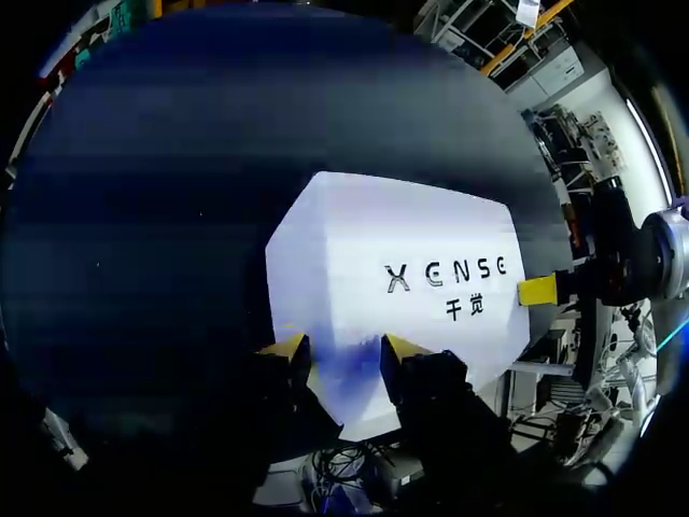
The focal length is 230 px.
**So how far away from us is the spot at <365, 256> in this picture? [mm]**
120 millimeters

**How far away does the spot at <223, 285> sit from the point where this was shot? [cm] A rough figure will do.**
13 centimeters

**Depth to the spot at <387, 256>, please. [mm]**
124 millimeters

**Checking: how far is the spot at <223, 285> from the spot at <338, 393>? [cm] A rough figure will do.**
9 centimeters

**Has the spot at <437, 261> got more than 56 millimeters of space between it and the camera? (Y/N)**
Y

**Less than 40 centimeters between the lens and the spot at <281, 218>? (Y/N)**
Y

